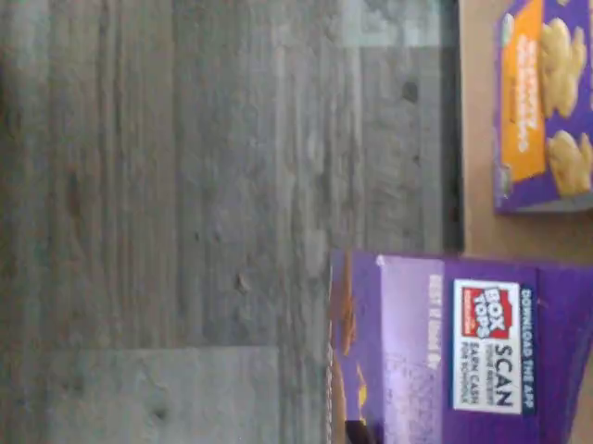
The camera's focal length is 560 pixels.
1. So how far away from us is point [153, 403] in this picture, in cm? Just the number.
45.4
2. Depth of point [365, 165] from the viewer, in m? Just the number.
0.468
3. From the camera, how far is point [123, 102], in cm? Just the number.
46.5
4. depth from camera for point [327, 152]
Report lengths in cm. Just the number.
46.8
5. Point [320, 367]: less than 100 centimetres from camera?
Yes.
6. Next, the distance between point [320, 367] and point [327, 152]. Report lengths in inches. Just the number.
7.0
